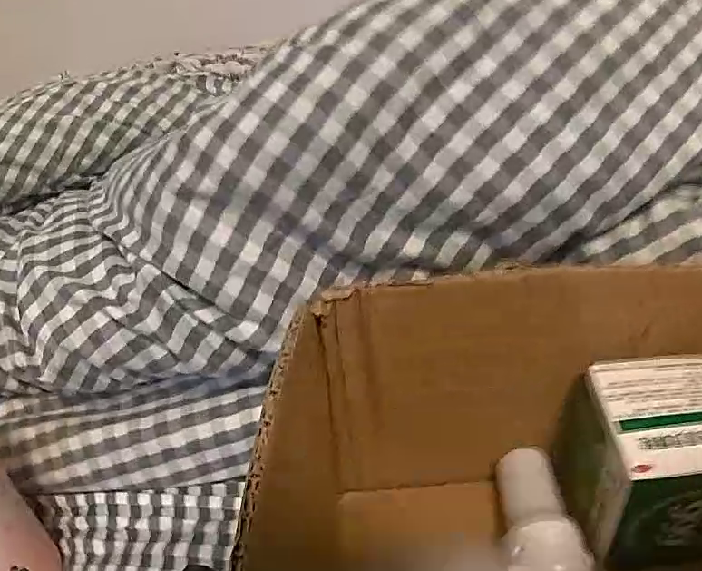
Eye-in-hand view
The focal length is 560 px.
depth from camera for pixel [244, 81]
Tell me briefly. Maybe 28.6 centimeters.
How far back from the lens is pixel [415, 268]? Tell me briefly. The camera is 29.4 centimeters from pixel [415, 268].
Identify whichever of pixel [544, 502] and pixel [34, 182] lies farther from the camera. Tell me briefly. The more distant is pixel [34, 182].
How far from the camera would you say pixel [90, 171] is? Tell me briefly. Pixel [90, 171] sits about 42.3 centimeters away.
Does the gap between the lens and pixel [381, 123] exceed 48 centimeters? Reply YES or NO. NO
